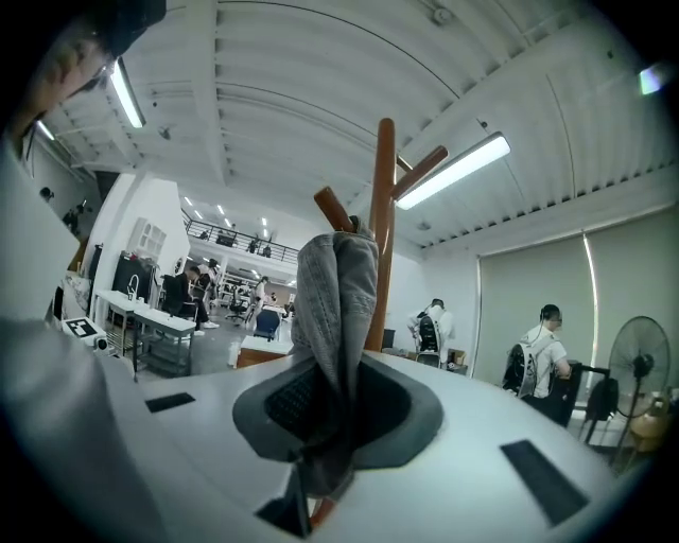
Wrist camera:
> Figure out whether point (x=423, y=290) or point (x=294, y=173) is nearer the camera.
point (x=294, y=173)
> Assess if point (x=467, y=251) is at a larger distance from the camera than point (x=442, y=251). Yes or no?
No
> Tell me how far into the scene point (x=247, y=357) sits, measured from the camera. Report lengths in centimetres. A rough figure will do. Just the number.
152
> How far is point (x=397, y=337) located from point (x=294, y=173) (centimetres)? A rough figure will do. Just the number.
366
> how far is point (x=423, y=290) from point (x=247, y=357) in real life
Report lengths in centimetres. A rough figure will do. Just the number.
327
